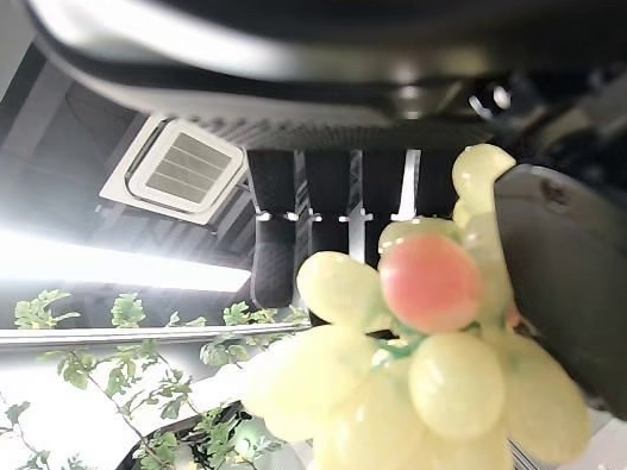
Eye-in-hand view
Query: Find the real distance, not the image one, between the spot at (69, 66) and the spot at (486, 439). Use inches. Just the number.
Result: 3.8
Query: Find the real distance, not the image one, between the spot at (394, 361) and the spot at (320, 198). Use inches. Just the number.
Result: 3.2
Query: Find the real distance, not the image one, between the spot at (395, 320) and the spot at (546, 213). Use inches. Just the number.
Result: 1.5
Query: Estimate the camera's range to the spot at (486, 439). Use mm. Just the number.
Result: 66
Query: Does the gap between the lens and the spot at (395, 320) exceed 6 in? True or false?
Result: False.
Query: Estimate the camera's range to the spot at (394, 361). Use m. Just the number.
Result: 0.072
